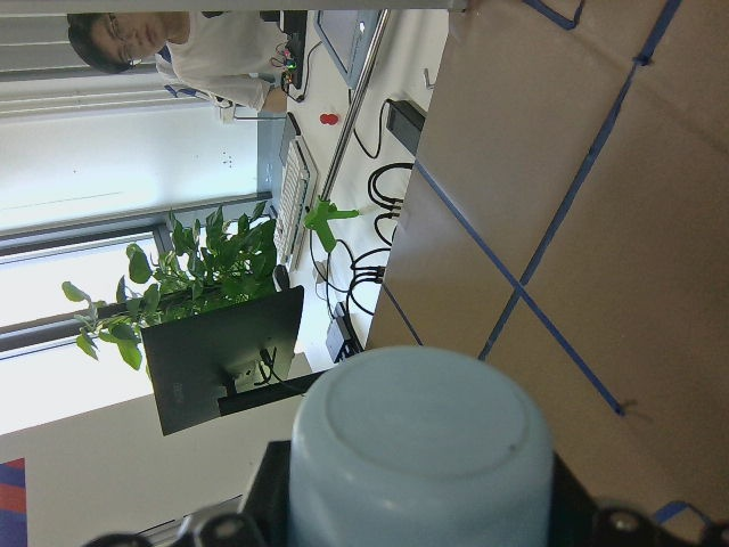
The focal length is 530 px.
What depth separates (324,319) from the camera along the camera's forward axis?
140.0cm

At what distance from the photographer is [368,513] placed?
9.7cm

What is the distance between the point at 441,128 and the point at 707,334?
1.210ft

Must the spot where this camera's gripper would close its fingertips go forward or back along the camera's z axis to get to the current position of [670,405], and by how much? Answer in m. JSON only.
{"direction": "forward", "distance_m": 0.272}

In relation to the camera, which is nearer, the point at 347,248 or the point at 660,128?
the point at 660,128

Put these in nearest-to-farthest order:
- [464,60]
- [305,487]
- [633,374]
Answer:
[305,487], [633,374], [464,60]

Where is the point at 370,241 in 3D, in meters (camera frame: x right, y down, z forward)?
(0.008, -0.064, 1.045)

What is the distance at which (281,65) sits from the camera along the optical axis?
1304mm

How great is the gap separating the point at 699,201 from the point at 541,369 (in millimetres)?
251

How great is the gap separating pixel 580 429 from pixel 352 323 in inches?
27.80

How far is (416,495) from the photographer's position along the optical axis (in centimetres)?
9.5

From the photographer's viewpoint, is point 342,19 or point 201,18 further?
point 201,18

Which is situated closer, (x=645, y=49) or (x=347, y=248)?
(x=645, y=49)

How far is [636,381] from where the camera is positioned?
0.458m

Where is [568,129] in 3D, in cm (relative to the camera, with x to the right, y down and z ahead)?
(17.8, -12.7, 46.8)

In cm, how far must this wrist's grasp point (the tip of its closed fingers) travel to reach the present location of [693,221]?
33.1

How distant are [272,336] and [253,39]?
33.85 inches

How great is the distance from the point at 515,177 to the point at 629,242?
0.143 m

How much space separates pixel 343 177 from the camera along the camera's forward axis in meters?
1.099

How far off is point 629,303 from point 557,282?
8.1cm

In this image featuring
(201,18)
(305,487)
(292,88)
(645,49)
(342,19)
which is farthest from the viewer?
(201,18)

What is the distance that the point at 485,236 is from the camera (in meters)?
0.605

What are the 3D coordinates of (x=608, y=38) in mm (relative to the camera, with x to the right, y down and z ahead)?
(189, -184, 414)

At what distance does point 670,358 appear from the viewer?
42.3 centimetres

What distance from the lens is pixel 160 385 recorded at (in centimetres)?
109.2

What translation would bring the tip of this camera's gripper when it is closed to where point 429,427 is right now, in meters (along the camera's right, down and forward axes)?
(0.001, -0.026, -0.051)

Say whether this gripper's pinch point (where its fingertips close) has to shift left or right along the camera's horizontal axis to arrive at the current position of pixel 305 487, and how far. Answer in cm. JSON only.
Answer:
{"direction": "left", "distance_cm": 2.4}
